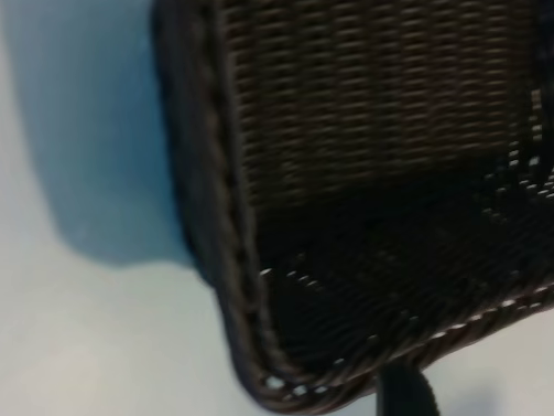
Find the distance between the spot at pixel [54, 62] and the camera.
20 cm
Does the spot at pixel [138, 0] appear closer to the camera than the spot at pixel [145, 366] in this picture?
yes
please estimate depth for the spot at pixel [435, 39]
26 cm
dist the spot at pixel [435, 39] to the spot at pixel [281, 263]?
12 cm
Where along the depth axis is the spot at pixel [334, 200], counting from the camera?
25 cm
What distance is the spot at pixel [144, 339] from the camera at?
24 cm
